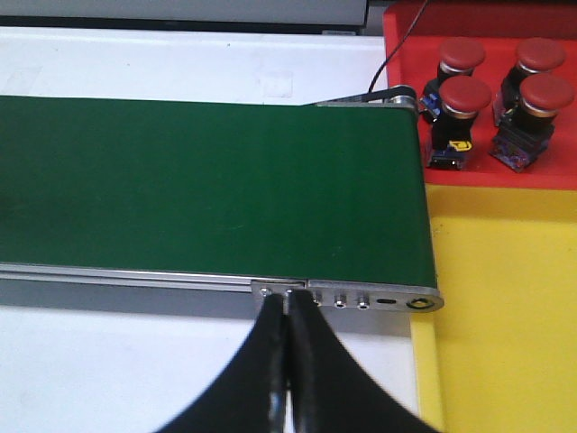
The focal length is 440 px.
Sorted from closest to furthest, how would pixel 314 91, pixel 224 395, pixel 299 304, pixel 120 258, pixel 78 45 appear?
pixel 224 395, pixel 299 304, pixel 120 258, pixel 314 91, pixel 78 45

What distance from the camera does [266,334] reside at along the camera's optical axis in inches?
3.53

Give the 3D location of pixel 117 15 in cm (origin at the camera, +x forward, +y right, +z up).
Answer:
(52.6, -19.7, 22.3)

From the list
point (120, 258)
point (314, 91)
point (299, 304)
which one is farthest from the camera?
point (314, 91)

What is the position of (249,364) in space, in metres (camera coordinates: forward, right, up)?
(0.079, -0.006, -0.028)

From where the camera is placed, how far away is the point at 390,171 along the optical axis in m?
0.306

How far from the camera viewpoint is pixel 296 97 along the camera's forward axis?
1.492 ft

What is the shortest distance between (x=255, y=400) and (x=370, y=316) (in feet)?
0.874

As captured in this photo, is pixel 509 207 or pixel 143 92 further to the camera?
pixel 143 92

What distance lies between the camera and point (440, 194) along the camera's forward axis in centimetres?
34.7

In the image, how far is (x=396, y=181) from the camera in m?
0.301

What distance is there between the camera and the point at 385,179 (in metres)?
0.302

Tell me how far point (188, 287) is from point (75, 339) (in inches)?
4.29

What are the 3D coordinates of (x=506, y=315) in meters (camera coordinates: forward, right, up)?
(0.315, 0.155, -0.077)

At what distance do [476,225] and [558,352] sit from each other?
105mm

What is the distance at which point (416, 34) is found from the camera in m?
0.500

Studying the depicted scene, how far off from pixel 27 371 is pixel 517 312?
0.343 metres

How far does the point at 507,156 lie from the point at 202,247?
0.272 metres

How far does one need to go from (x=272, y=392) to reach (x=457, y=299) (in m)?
0.284

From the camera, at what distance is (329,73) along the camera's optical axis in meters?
0.474

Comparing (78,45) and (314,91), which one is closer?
(314,91)

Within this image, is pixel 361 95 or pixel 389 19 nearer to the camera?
pixel 361 95

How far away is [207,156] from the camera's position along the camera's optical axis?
31.9 centimetres
